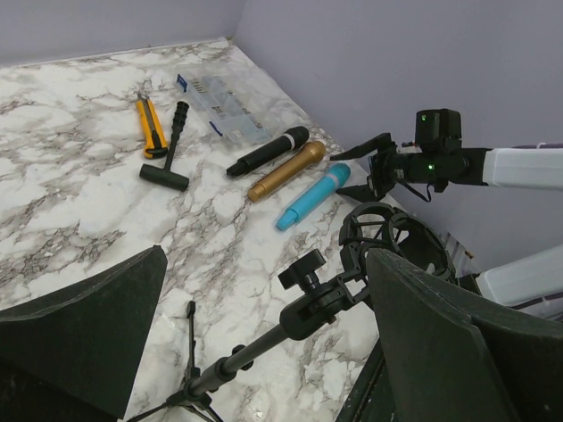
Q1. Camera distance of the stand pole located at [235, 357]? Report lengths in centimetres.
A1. 25.7 cm

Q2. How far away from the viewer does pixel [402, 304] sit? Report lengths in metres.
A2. 0.107 m

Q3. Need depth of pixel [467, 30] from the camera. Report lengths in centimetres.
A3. 64.5 cm

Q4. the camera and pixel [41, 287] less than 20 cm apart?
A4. no

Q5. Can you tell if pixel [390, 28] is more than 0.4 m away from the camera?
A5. yes

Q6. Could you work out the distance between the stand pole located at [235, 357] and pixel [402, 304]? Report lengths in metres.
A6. 0.184 m

